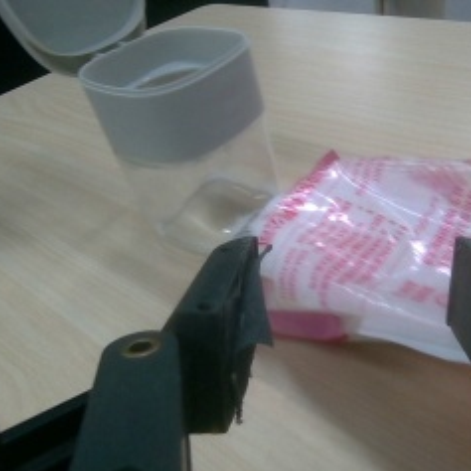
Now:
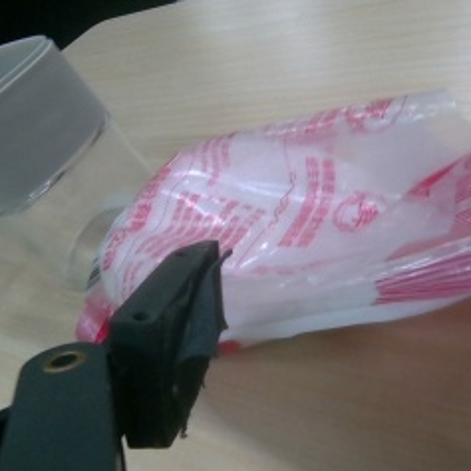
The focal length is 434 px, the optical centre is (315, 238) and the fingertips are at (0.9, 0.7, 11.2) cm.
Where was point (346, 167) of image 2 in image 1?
out of view
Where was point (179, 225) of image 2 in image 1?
[332, 225]
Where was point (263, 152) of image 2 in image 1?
[413, 178]
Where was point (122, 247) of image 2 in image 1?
[280, 231]
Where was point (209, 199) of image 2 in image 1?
[359, 208]
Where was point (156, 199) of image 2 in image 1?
[309, 197]
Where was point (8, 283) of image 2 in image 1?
[109, 221]
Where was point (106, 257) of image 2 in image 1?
[263, 234]
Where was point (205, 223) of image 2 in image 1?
[355, 229]
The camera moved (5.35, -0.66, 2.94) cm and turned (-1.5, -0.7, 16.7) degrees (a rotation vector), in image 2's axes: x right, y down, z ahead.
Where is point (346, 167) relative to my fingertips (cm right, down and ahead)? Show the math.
Same point in image 1: out of view, so can't triangulate
Depth ≈ 14.4 cm
Right of the camera = (x - centre x) * depth / focal length = (346 - 315) * 14.4 / 434 = 1.0 cm
Down from the camera = (y - centre y) * depth / focal length = (167 - 238) * 14.4 / 434 = -2.4 cm
From the fingertips = (right, down, depth) - fingertips = (1.0, -2.4, 14.4) - (0.9, 0.7, 11.2) = (0.1, -3.1, 3.2) cm
Is that point where the fingertips would close? no
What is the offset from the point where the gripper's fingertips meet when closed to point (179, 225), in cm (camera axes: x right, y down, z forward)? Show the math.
Same point in image 1: (332, 225)
Lens distortion: small
Without the rotation = (332, 225) rotated by (1.5, 0.7, -16.7) degrees = (331, 209)
Shift in x = 331 - 179 = 152 px
Pixels from centre = 331 - 315 = 16 px
Depth = (focal length * move right - pixels from centre * move ahead) / shift = (434 * 5.35 - 16 * 2.94) / 152 = (2321.9 - 47.04) / 152 = 2274.86 / 152 = 15.0 cm
Right of the camera = (x - centre x) * depth / focal length = (179 - 315) * 15.0 / 434 = -4.7 cm
Down from the camera = (y - centre y) * depth / focal length = (225 - 238) * 15.0 / 434 = -0.4 cm
From the fingertips = (right, down, depth) - fingertips = (-4.7, -0.4, 15.0) - (0.9, 0.7, 11.2) = (-5.6, -1.1, 3.8) cm
Is that point where the fingertips would close? no
